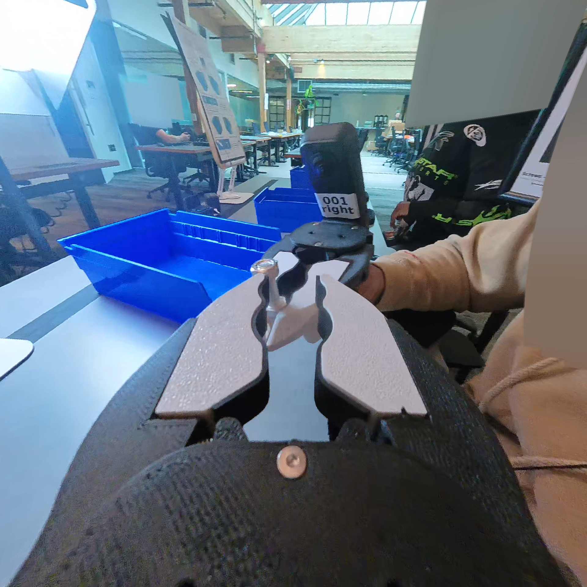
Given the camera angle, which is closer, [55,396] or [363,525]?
[363,525]

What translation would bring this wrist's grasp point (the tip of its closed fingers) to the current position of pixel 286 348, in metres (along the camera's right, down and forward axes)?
(-0.010, 0.087, 0.203)

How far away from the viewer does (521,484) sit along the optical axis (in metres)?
0.193

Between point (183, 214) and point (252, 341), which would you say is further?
point (183, 214)

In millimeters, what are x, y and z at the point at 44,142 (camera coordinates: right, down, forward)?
(-3539, -2146, 3496)

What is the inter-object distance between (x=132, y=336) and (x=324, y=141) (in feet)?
1.168

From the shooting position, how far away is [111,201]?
11.879 feet

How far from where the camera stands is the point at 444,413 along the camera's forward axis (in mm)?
63

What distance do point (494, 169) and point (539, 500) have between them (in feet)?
2.743

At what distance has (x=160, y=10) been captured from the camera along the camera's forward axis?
495.5cm

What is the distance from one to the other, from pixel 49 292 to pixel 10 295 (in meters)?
0.056

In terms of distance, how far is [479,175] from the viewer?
0.734 meters

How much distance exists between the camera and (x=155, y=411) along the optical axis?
0.062 metres

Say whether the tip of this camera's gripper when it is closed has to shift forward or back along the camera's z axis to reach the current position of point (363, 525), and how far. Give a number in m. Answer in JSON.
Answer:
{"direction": "back", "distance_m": 0.103}

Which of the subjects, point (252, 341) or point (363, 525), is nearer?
point (363, 525)

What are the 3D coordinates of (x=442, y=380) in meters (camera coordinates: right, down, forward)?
(0.043, 0.025, 0.072)

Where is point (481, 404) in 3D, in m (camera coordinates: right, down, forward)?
(0.199, 0.117, 0.261)

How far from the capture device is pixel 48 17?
368mm

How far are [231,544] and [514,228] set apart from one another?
1.397ft

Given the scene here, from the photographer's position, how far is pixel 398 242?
0.975 meters

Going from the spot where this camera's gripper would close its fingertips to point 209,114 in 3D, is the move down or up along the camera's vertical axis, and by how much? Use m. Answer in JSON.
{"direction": "up", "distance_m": 0.677}

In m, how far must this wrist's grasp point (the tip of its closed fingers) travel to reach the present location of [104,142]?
6.585

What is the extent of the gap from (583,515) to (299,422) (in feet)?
0.678

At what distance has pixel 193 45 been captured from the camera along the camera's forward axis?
0.908 metres

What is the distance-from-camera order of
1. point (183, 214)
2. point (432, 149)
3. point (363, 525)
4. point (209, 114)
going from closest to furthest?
point (363, 525)
point (183, 214)
point (432, 149)
point (209, 114)

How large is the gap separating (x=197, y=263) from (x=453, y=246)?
48.8 centimetres

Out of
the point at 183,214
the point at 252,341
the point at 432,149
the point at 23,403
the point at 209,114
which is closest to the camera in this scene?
the point at 252,341
